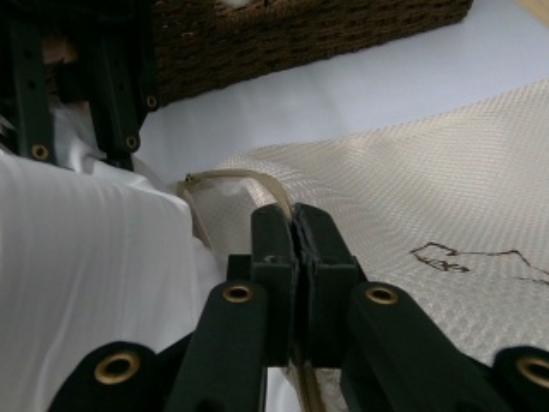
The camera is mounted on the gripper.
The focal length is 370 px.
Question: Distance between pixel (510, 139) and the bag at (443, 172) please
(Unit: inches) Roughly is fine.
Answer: Looks like 2 in.

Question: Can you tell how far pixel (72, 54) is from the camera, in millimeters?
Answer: I'd say 157 mm.

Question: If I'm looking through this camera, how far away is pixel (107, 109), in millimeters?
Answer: 161 mm.

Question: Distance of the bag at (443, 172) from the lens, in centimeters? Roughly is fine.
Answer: The depth is 26 cm.

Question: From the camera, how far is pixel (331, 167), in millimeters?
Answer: The depth is 273 mm.

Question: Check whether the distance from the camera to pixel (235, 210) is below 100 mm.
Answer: No.

